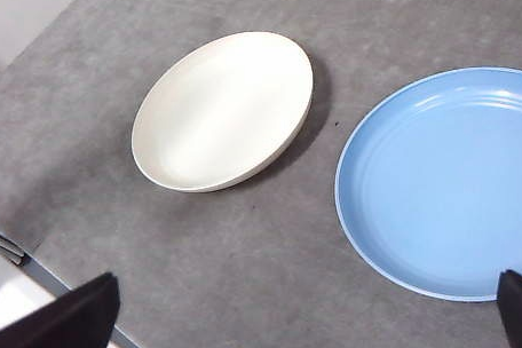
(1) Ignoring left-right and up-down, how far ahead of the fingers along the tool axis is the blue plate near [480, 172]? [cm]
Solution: approx. 26.5 centimeters
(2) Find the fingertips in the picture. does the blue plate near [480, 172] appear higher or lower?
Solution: higher
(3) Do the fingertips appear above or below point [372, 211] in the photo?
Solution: below
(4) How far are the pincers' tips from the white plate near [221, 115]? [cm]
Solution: approx. 43.3 centimeters
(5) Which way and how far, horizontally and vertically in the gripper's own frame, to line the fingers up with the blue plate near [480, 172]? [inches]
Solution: right 5.2 inches, down 3.1 inches
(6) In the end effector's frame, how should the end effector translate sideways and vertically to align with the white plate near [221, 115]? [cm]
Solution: left 9.0 centimeters, down 7.5 centimeters
